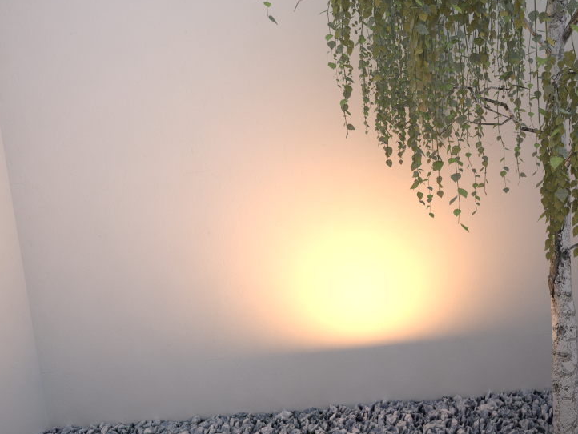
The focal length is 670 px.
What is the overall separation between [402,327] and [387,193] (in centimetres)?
64

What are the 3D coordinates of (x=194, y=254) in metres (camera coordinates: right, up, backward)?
(-0.42, -0.18, -3.29)

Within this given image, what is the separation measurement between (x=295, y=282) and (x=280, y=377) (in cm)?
47

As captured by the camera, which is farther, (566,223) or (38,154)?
(38,154)

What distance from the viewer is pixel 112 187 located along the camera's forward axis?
131 inches

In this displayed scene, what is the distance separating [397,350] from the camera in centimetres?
314

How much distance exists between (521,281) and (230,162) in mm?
1443

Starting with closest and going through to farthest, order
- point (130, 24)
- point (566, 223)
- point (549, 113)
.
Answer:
1. point (549, 113)
2. point (566, 223)
3. point (130, 24)

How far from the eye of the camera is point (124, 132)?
3293 millimetres

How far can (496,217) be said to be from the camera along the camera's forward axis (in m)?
3.00

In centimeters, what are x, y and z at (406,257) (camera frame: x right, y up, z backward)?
(54, -18, -310)

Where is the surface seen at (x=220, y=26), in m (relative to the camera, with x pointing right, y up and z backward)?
(-0.29, 0.82, -3.17)

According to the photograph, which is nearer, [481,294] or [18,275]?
[481,294]

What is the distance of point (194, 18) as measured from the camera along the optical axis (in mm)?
3187

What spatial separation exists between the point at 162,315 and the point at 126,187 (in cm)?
60

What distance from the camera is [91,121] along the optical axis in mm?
3315

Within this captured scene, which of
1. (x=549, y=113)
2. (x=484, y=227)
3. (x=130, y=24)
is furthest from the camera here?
(x=130, y=24)

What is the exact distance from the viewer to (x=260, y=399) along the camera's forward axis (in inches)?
130

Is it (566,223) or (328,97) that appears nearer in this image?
(566,223)

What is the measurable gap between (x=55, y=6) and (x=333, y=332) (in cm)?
186

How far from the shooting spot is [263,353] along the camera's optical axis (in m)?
3.27

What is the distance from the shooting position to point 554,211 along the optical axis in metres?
1.72

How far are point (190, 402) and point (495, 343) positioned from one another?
1.47m
